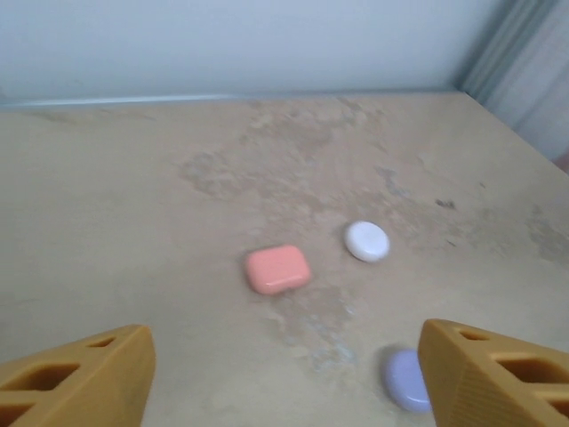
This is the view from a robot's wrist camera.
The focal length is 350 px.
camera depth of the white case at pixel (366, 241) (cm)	37.8
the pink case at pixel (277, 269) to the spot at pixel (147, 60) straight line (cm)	42.0
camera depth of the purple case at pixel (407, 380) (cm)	28.5
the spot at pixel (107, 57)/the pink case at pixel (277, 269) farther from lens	spot at pixel (107, 57)
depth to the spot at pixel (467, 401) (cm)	7.2
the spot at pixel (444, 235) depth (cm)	44.1
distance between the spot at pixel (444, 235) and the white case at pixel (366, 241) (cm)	13.2
